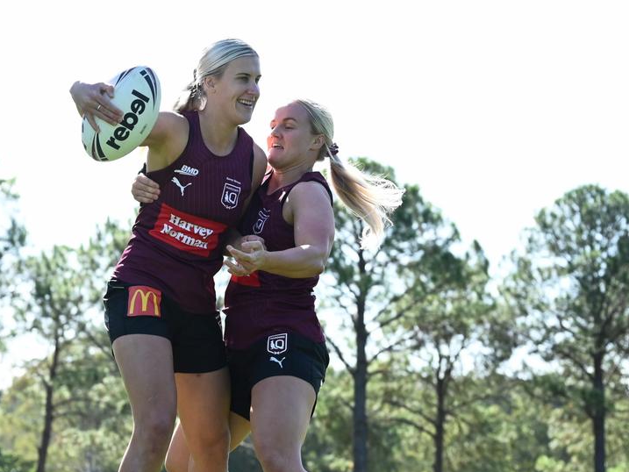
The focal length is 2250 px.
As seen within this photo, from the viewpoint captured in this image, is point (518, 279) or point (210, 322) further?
point (518, 279)

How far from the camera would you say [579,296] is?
78.5m

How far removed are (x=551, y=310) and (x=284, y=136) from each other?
68.9 meters

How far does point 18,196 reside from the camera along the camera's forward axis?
75657 mm

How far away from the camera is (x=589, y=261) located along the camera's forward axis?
257 ft

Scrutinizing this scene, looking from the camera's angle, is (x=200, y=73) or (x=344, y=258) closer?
(x=200, y=73)

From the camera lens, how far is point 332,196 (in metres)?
10.7

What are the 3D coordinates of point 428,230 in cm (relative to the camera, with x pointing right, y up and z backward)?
(393, 20, -7751)

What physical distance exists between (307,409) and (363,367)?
65.9 m

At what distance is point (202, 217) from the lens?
397 inches

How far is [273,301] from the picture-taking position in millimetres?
10031

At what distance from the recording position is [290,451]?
9.35 meters

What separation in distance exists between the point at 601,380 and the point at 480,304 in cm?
513

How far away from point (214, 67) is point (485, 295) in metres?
69.2

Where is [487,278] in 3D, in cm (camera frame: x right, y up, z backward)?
(607, -149, -7905)

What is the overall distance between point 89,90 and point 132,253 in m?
0.76

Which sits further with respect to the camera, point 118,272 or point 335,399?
point 335,399

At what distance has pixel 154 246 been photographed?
1004 cm

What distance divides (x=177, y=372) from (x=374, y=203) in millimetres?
1625

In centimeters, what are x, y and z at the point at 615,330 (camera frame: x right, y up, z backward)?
(1049, -329, -7857)

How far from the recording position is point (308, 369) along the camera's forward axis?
32.0 feet
